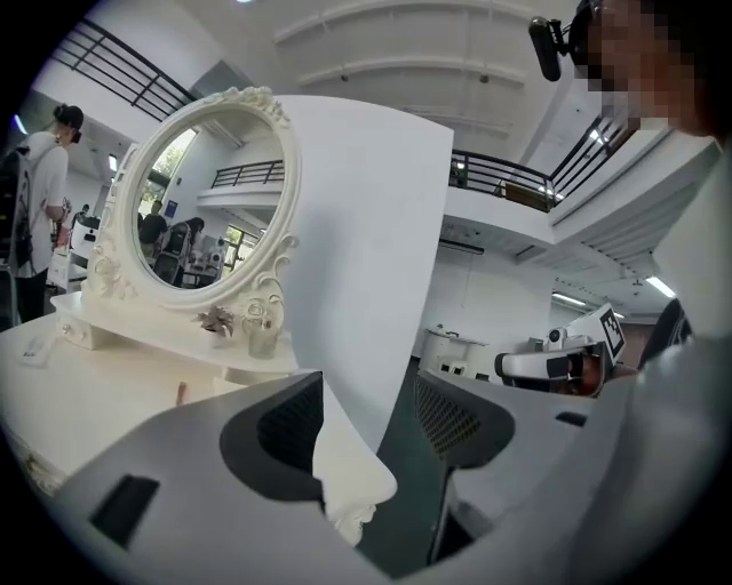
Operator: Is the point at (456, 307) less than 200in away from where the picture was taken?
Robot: yes
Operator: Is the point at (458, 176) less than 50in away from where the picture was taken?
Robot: no
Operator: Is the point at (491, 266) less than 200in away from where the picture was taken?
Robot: yes
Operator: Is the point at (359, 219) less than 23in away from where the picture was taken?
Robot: no
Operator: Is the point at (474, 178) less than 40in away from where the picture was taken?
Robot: no
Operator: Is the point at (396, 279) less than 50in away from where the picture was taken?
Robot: yes
